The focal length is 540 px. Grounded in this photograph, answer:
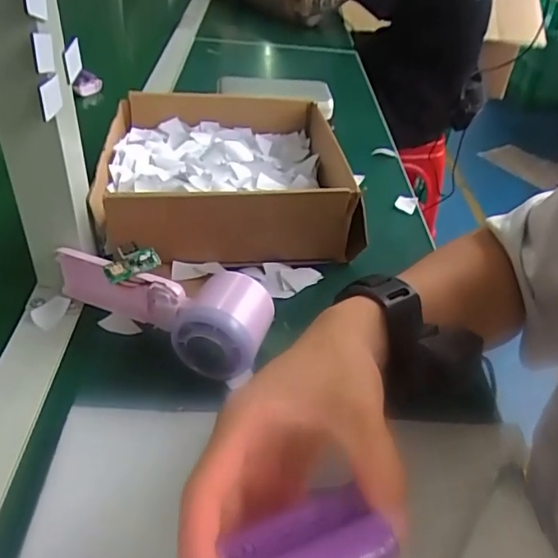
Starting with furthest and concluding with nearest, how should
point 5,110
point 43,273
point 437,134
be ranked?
point 437,134, point 43,273, point 5,110

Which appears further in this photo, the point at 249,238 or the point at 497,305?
the point at 249,238

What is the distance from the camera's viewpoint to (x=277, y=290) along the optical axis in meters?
0.44

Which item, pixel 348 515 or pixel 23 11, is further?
pixel 23 11

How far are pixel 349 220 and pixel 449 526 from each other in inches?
9.72

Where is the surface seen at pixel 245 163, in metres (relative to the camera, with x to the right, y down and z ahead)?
(-0.033, -0.114, 0.532)

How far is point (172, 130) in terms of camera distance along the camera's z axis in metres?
0.55

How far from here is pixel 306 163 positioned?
1.810ft

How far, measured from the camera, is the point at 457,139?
156.4 cm

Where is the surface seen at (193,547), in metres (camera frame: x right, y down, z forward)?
(-0.031, 0.098, 0.196)

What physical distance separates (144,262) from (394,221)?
28.3cm

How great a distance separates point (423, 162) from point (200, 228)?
1135 mm

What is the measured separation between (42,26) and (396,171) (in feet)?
1.48

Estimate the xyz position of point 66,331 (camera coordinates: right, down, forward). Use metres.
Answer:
(-0.155, 0.038, 0.391)

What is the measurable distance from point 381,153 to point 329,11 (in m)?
0.63

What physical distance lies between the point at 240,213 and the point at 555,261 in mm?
225

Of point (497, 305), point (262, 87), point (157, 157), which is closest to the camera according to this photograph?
point (497, 305)

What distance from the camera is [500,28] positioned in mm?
1560

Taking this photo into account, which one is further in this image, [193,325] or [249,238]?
[249,238]

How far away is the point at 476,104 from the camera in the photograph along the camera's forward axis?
4.528 feet

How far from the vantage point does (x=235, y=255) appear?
0.45 m

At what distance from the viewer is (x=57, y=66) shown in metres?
0.33

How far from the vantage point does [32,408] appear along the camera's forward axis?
0.35 meters
